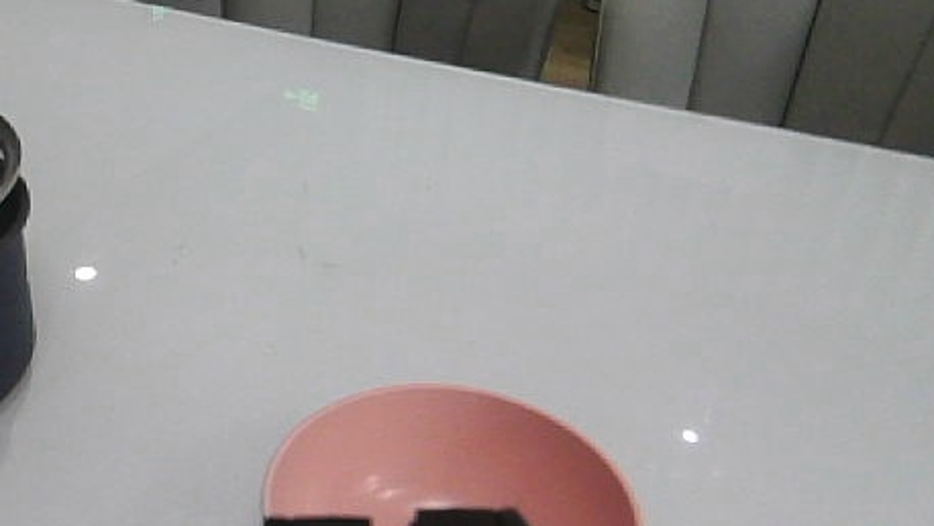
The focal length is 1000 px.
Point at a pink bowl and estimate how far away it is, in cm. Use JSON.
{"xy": [386, 453], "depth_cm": 40.8}
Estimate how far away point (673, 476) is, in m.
0.461
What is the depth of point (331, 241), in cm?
62.5
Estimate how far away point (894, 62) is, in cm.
115.7
